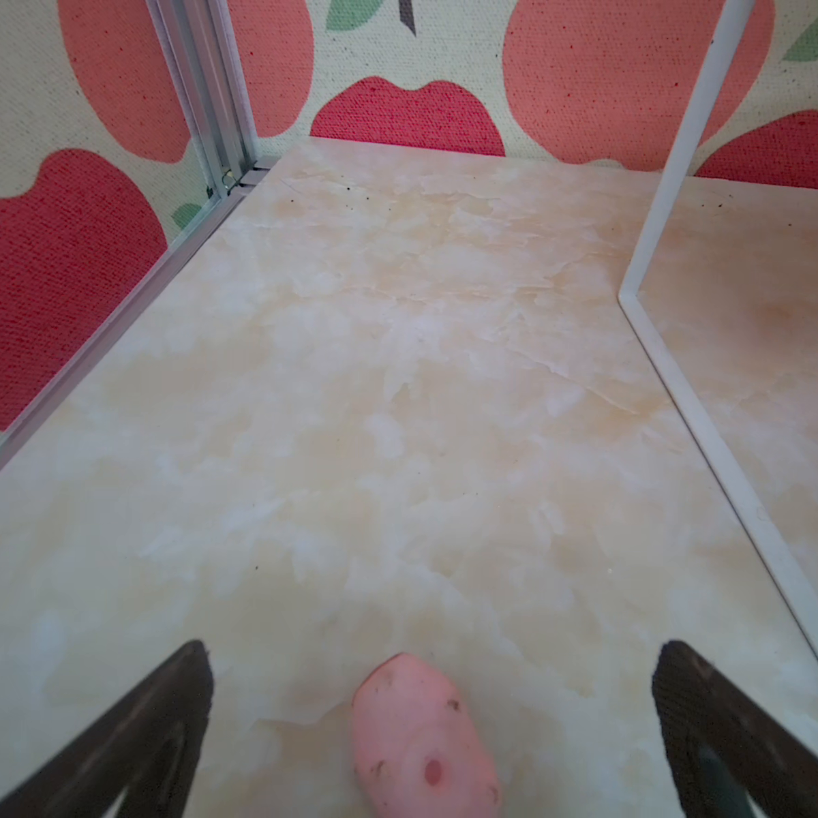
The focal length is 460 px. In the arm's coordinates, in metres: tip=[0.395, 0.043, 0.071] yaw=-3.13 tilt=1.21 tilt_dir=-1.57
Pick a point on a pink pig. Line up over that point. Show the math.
Pink pig: pixel (420, 744)
Spot straight below the gripper: (433, 701)
Gap right in the image ≈ -0.004 m
Gap up in the image ≈ -0.009 m
Image right, in the arm's axes = (cos(yaw), sin(yaw)) = (cos(-3.13), sin(-3.13)) = (-1.000, -0.012)
Image up, in the arm's axes = (-sin(yaw), cos(yaw)) = (0.012, -1.000)
Move = gap right × image right + gap up × image up = -0.004 × (-1.000, -0.012) + (-0.009) × (0.012, -1.000) = (0.004, 0.009) m
New position = tip + move = (0.395, 0.043) + (0.004, 0.009) = (0.399, 0.052) m
Length of the move = √(0.004² + 0.009²) = 0.010 m
Already lined up (within 0.02 m)? 0.010 < 0.02, so yes
